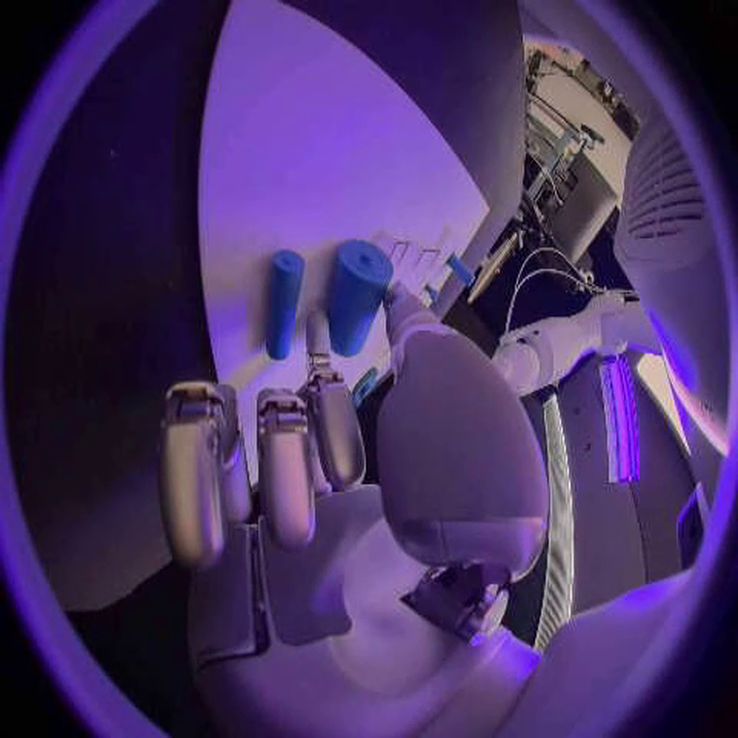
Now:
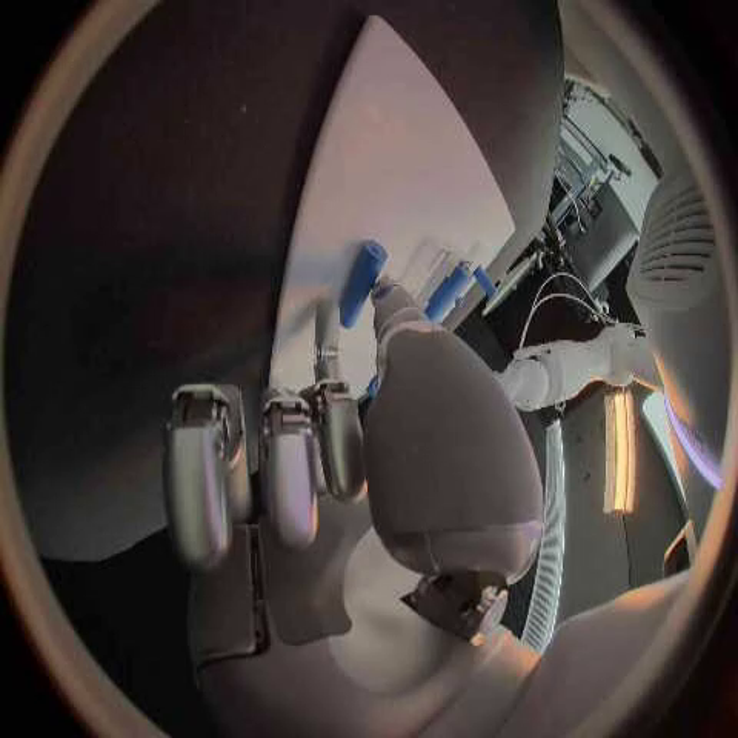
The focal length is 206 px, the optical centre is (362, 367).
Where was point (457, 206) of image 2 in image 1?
[414, 191]
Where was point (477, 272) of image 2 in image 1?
[451, 260]
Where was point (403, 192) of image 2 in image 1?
[339, 185]
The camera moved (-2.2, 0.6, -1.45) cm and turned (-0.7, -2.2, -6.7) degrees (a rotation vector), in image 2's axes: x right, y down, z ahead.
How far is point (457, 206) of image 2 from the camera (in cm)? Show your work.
In image 1: (414, 191)
Lens distortion: too large to triangulate
Depth by eye ≈ 13.3 cm
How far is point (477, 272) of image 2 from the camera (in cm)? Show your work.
In image 1: (451, 260)
Lens distortion: too large to triangulate
Depth by eye ≈ 25.9 cm
